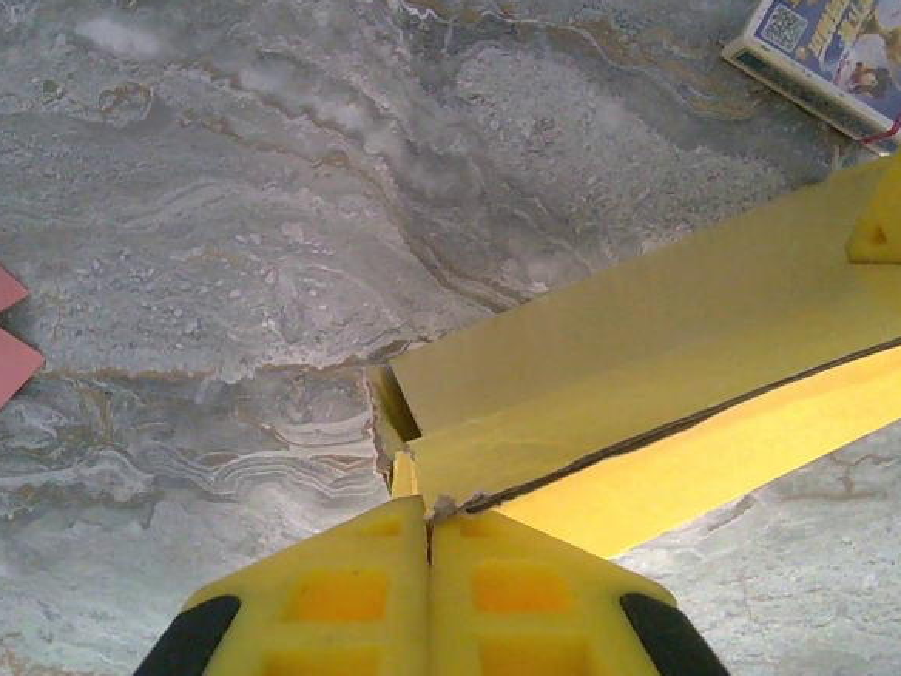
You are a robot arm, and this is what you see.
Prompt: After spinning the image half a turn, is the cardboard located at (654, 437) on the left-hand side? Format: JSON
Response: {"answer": "yes"}

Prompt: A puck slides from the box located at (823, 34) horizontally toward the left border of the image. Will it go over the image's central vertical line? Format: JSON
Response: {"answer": "yes"}

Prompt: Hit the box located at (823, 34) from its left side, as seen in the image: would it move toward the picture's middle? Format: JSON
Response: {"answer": "no"}

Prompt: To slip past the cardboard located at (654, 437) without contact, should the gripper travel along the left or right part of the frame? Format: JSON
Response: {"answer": "left"}

